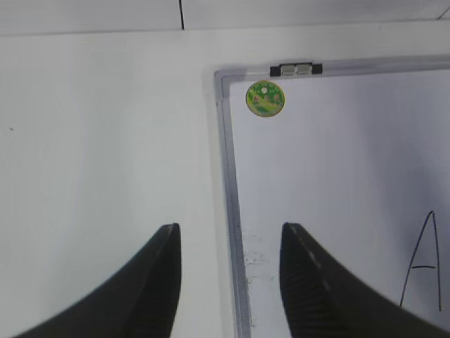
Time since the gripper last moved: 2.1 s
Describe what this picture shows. A whiteboard with a grey frame, a round green item near its top corner and a black line drawn at the right sits against a pale surface, with two dark gripper fingers in the foreground.
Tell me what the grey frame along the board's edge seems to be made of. It seems to be made of metal, possibly aluminium.
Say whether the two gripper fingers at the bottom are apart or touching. The two gripper fingers are apart, with a gap between them.
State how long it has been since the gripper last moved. It has been 2.1 s since the gripper last moved.
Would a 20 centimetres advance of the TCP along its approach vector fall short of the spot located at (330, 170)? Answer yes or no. yes
